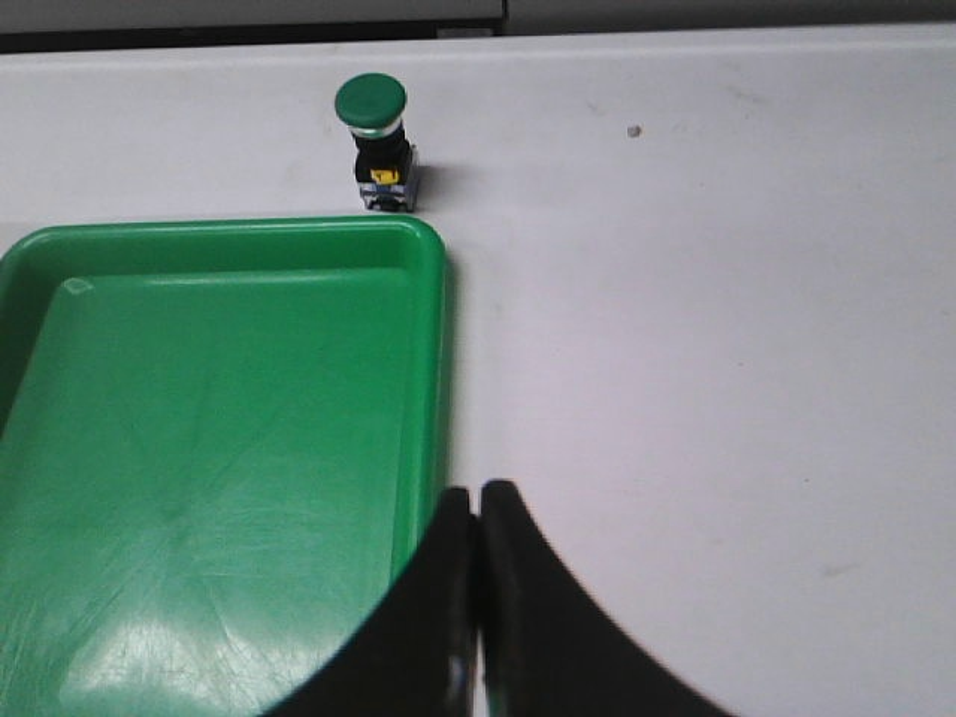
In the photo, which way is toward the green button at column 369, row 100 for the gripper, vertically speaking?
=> Up
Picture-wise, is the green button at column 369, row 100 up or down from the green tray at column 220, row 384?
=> Up
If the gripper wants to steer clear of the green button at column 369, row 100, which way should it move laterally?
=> Right
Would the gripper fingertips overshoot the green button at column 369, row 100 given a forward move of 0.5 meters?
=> Yep
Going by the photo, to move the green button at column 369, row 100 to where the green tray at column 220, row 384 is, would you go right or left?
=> Left
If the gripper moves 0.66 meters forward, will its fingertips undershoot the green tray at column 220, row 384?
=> Nope
